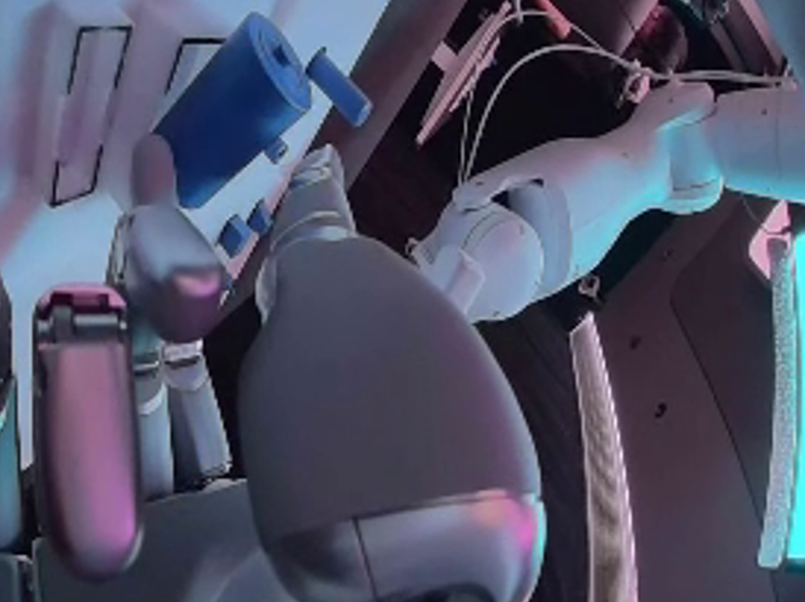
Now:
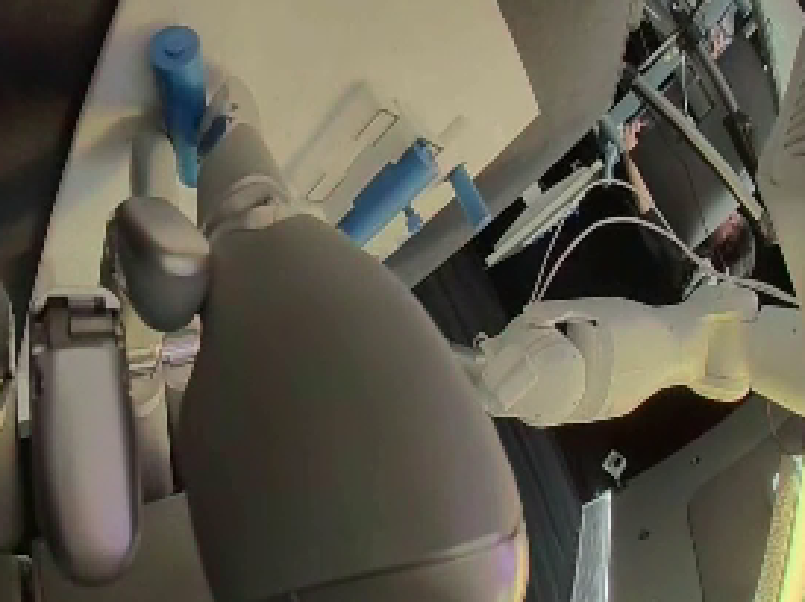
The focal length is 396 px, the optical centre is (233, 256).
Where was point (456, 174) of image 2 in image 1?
[317, 66]
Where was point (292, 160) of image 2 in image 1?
[14, 162]
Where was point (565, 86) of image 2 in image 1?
out of view
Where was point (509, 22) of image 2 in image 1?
out of view
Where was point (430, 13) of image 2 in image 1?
out of view
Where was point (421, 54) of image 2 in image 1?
out of view
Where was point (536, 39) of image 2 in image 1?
out of view
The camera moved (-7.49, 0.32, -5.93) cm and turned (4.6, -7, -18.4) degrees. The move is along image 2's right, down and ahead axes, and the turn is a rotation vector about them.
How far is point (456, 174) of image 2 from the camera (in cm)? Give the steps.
Same point in image 1: (317, 66)
Lens distortion: too large to triangulate
Estimated depth ≈ 28.0 cm
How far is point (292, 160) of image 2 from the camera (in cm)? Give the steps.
Same point in image 1: (14, 162)
Lens distortion: too large to triangulate
Estimated depth ≈ 18.5 cm
